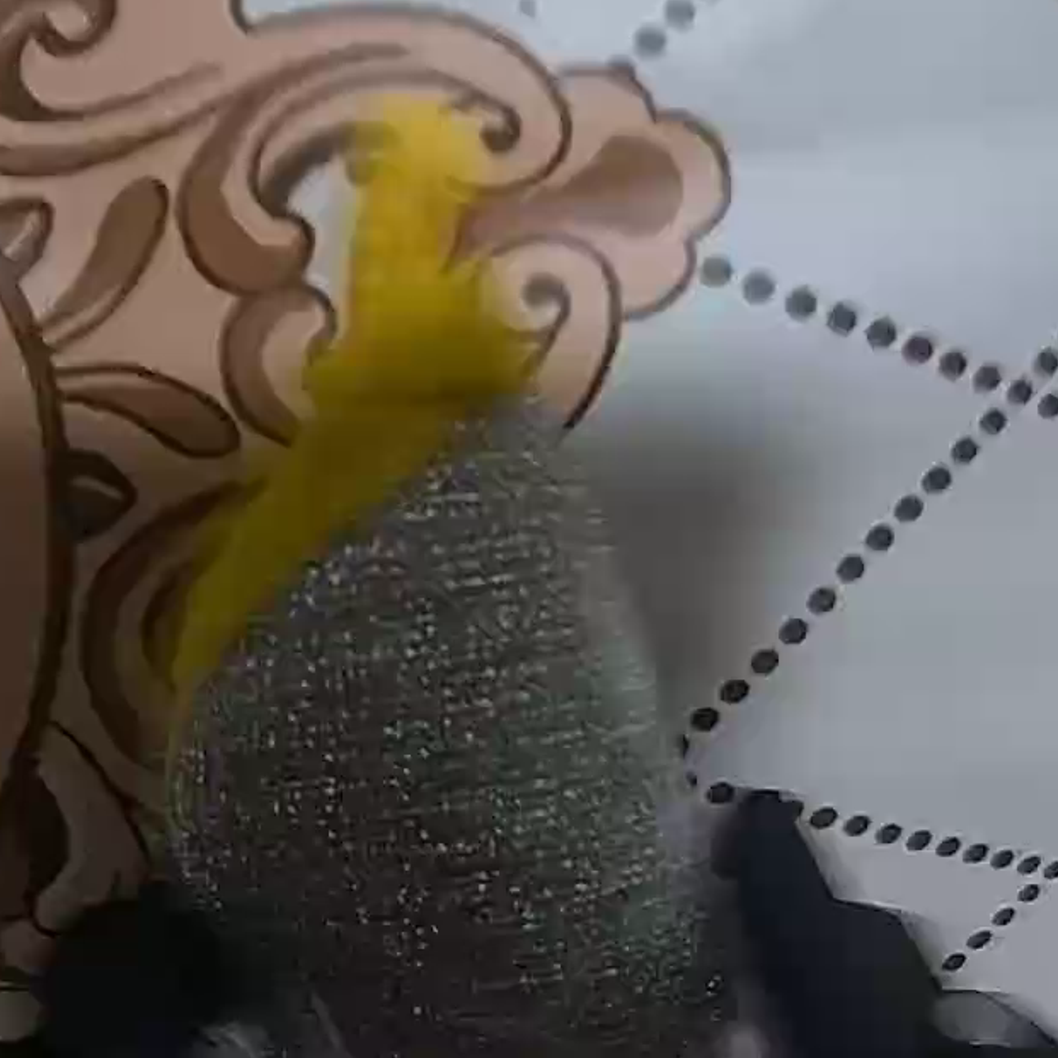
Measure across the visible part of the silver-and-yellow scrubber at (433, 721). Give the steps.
Actual span ≈ 4.9 cm
Edges: (162, 808), (649, 652)
Span in pixels = √((649 − 162)² + (808 − 652)²) = 511 px
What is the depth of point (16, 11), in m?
0.107
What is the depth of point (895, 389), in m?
0.118
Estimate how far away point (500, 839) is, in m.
0.090
